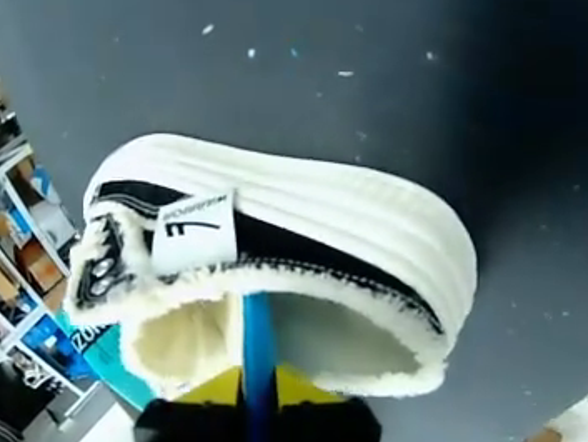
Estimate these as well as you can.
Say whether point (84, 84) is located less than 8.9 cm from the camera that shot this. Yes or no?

no

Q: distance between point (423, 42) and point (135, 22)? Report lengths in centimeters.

about 13.8 cm

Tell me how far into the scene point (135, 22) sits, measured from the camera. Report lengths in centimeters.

about 14.3 cm

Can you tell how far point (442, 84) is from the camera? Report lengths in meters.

about 0.093 m

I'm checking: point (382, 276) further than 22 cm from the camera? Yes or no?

no

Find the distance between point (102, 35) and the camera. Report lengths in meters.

about 0.163 m

